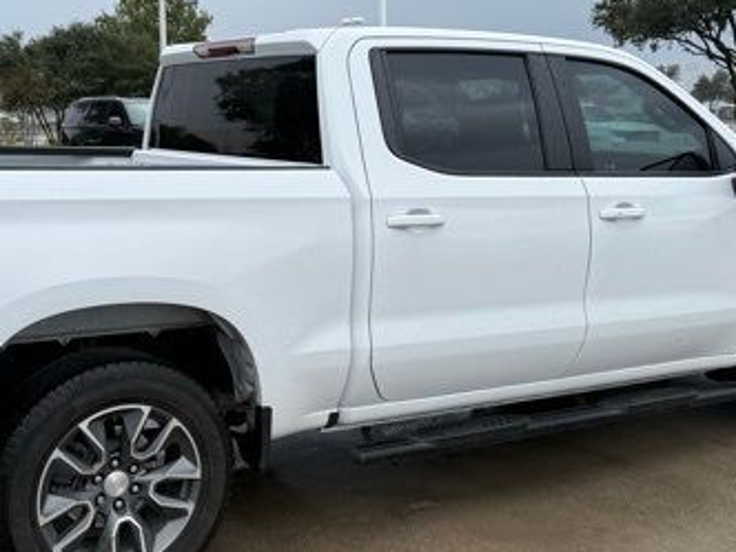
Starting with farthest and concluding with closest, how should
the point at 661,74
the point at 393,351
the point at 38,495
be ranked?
the point at 661,74
the point at 393,351
the point at 38,495

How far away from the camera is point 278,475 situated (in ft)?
16.5

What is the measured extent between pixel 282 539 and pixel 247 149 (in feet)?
5.23

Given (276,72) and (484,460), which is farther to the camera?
(484,460)

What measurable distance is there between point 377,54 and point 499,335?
1202 mm

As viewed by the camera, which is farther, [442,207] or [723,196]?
[723,196]

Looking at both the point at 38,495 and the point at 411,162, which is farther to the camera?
the point at 411,162

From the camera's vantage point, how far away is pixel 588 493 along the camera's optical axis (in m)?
4.85

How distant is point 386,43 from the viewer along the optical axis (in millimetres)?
4235

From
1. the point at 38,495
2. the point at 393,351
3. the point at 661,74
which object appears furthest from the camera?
the point at 661,74

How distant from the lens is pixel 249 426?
396cm

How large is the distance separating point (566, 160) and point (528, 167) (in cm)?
21

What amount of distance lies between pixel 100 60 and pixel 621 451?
139 feet

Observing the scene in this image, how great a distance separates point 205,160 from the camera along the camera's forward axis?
457 centimetres

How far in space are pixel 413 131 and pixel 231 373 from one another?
115 cm

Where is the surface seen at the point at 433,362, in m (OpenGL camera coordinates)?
(0.25, -0.33, -4.17)

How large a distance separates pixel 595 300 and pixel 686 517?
0.96 meters

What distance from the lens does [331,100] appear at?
13.3 feet

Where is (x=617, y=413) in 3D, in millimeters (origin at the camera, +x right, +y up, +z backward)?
(1073, -595, -4806)

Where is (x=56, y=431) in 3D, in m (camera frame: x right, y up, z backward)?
(-0.98, -0.49, -3.37)

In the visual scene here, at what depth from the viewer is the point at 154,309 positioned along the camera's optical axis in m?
3.61

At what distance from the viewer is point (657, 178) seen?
4857 mm

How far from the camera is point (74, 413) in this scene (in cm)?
340
